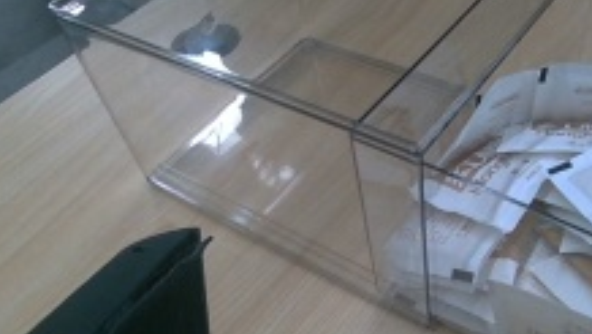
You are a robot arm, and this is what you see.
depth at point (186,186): 31.5 cm
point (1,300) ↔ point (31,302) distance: 1.7 cm
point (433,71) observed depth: 21.0 cm
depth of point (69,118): 40.8 cm
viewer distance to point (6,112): 42.5 cm
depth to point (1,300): 31.0 cm
